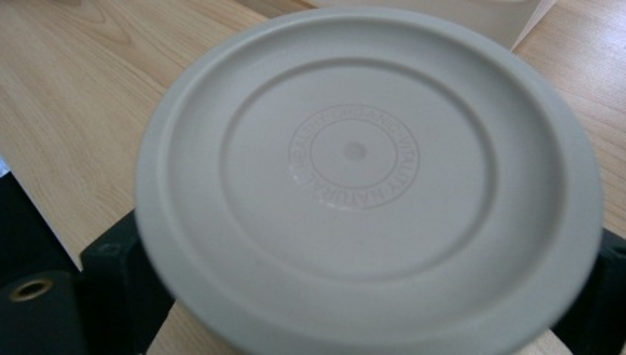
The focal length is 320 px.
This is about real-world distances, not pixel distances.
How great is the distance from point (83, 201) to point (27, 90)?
0.348 ft

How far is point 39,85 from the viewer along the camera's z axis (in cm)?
20.3

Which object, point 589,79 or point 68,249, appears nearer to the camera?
point 68,249

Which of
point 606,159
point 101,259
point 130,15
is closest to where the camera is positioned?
point 101,259

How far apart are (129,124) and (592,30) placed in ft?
0.960

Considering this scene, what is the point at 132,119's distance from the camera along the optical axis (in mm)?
182

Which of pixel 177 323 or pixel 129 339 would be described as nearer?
pixel 129 339

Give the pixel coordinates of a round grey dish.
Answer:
[369,178]

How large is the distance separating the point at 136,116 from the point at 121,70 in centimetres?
4.7

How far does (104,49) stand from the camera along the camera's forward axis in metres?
0.220

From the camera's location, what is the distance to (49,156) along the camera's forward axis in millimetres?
170

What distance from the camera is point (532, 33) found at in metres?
0.207

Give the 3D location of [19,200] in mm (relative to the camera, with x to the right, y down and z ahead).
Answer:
(-145, 12, 158)

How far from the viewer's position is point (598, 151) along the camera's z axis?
0.155 metres

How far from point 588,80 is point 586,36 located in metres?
0.044

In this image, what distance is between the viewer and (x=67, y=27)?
0.237m

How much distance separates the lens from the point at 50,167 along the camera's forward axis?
16.6 centimetres

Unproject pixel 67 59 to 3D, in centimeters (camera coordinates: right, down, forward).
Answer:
(-16.6, -7.9, 21.6)
